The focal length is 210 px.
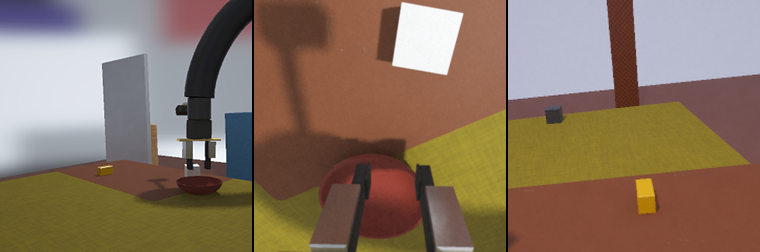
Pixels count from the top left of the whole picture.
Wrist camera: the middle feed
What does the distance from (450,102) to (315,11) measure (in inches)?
5.45

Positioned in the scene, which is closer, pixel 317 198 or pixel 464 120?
pixel 464 120

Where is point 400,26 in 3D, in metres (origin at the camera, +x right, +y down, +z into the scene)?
(0.014, -0.065, 0.139)

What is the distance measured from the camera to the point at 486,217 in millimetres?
257

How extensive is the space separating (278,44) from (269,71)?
2.7cm

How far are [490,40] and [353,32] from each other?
11.3 cm

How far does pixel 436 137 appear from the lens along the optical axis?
0.215 m

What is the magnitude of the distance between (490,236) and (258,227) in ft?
1.029

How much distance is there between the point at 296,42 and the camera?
0.190 meters

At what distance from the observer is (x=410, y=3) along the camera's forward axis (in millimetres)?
166

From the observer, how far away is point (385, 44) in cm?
18.2

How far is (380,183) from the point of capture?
245 mm

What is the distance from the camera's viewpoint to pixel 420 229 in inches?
10.95

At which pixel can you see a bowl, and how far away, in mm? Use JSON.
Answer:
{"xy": [385, 196], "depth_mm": 253}

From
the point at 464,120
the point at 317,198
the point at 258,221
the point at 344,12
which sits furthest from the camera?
the point at 258,221

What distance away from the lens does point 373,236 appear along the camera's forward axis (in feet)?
0.819

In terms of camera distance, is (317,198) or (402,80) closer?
(402,80)

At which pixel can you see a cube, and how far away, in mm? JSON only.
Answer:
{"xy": [425, 38], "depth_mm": 140}

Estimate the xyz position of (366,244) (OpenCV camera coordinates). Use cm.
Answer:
(-1.8, 16.6, 30.3)
